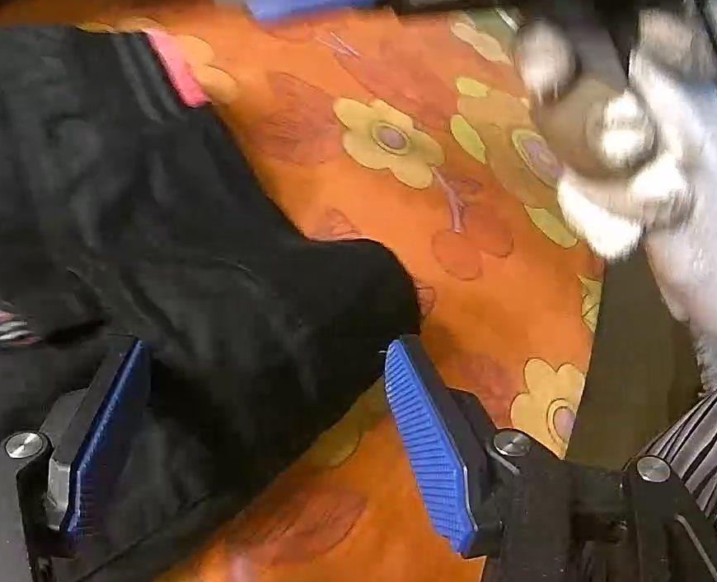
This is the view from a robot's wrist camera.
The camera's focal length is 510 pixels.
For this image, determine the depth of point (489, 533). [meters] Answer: Approximately 0.066 meters.
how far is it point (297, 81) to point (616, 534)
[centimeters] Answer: Approximately 25.0 centimeters.
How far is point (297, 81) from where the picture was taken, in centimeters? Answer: Approximately 25.1 centimeters.
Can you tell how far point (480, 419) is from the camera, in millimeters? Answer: Approximately 88 millimeters.
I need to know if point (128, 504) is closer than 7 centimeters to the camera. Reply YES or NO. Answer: NO.
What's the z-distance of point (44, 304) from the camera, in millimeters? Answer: Approximately 121 millimeters.
